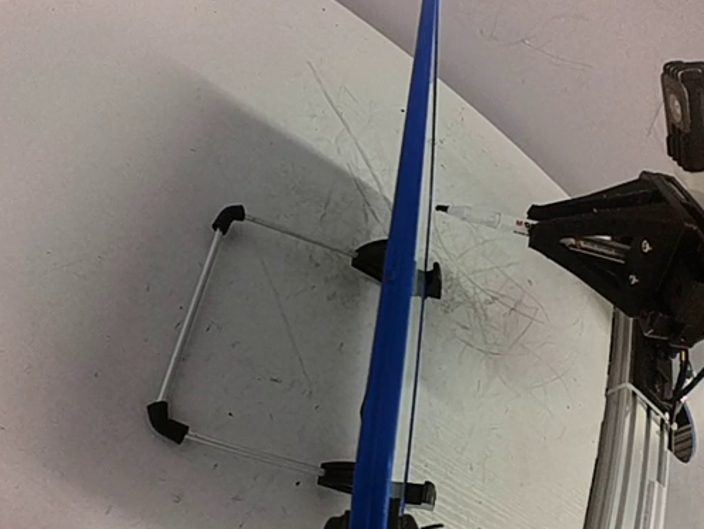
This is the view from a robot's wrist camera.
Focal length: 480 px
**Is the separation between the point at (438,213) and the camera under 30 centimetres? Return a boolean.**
false

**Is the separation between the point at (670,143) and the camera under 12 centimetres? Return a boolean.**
false

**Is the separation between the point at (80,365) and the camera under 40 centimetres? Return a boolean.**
true

